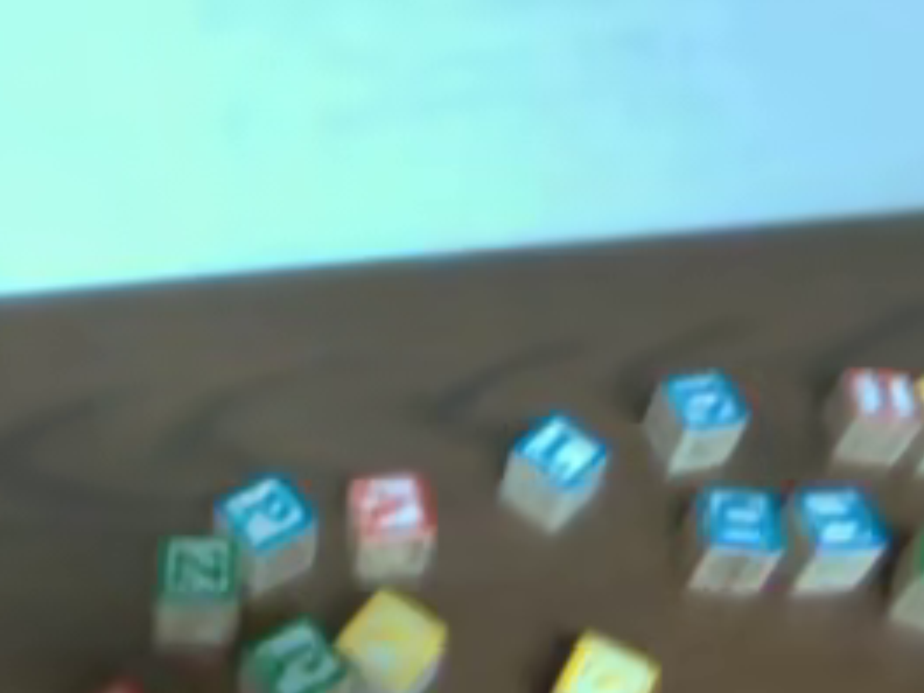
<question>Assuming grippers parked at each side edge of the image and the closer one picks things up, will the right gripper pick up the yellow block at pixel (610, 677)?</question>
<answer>Yes</answer>
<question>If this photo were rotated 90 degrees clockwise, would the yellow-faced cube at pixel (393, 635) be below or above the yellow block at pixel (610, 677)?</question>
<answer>Above</answer>
